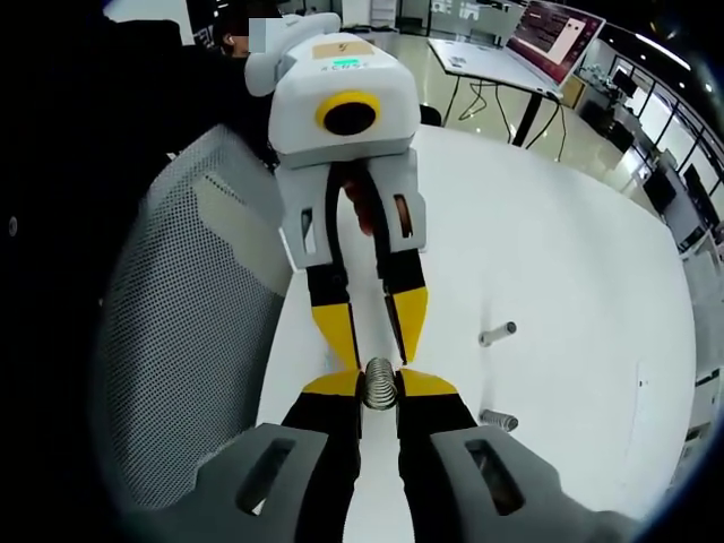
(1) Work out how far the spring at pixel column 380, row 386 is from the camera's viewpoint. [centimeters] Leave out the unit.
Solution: 10.3
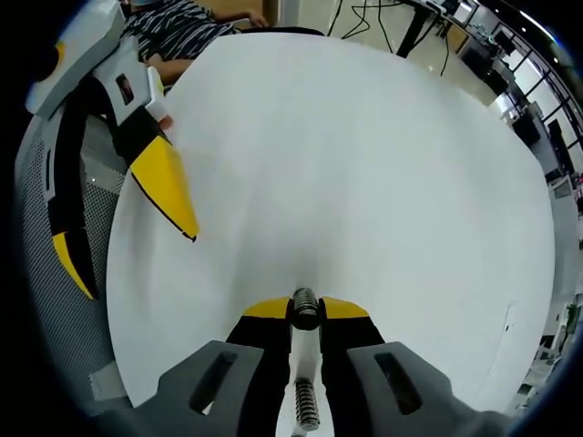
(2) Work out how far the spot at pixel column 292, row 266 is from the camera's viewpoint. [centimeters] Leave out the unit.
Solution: 14.5
